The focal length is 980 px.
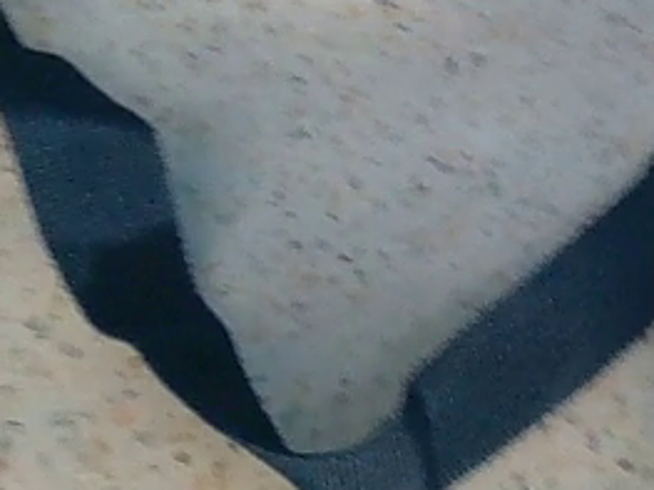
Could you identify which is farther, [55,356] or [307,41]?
[307,41]

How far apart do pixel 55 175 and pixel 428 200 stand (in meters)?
0.073

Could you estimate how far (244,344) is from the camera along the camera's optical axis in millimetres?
191

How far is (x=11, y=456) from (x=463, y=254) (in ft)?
0.296

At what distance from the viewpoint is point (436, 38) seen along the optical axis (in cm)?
23.0

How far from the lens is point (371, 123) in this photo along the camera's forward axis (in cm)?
21.8

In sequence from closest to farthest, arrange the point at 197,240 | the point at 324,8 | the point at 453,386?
the point at 453,386, the point at 197,240, the point at 324,8

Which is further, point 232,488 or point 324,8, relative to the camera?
point 324,8

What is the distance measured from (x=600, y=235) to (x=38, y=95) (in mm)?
111

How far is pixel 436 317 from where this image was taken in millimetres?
193

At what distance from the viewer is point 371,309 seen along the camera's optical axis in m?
0.194

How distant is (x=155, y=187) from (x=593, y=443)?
94 mm

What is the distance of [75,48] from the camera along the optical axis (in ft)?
0.757

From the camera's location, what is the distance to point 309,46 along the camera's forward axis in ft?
0.754

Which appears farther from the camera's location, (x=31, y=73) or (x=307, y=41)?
(x=307, y=41)

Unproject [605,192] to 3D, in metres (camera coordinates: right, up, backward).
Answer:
(0.060, 0.011, -0.206)

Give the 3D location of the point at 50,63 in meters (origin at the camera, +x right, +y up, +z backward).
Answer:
(-0.055, 0.037, -0.210)

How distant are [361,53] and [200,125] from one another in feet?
0.134

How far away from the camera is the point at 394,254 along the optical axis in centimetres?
20.0

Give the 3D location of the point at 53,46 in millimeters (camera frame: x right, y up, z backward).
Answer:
(-61, 45, -231)

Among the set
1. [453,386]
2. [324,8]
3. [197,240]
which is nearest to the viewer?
[453,386]

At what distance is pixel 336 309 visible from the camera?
0.194 m

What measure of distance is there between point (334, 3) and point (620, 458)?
0.415ft
